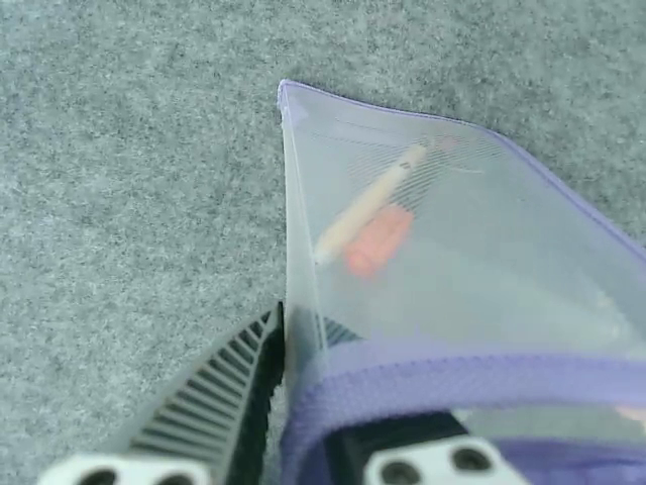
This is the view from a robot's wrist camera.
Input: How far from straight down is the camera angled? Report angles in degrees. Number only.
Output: 6
